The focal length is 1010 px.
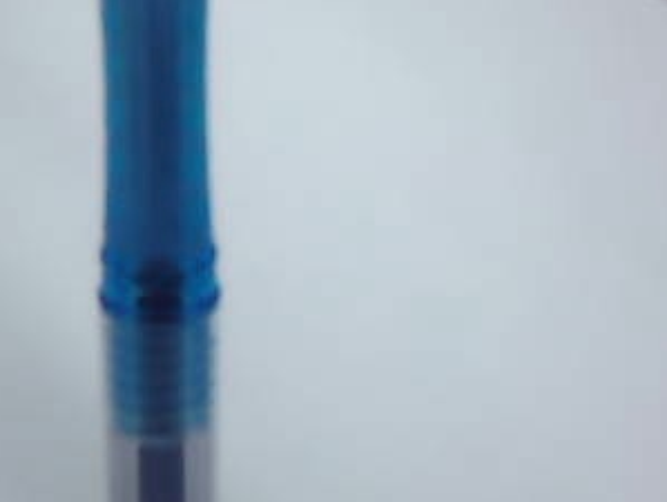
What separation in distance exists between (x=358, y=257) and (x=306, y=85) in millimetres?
60

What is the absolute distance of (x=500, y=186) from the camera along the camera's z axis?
0.34 m

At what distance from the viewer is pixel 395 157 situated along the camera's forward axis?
0.34 m

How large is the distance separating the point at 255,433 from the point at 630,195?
0.484 ft

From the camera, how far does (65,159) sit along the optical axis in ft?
1.03

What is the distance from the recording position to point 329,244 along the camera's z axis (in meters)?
0.33

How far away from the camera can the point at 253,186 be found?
1.065 feet

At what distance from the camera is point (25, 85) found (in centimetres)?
31.8

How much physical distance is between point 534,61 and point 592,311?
87 mm

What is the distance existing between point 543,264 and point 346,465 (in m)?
0.09

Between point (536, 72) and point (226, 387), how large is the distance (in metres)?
0.15

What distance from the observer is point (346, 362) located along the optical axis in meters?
0.32

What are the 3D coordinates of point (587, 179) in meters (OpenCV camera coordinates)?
(0.084, -0.024, 0.346)

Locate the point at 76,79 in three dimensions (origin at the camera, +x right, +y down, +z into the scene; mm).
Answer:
(-83, -56, 321)

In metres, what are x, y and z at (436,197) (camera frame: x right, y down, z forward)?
(0.033, -0.018, 0.335)

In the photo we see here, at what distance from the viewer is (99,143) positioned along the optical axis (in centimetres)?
31.8

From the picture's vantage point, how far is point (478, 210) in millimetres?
337
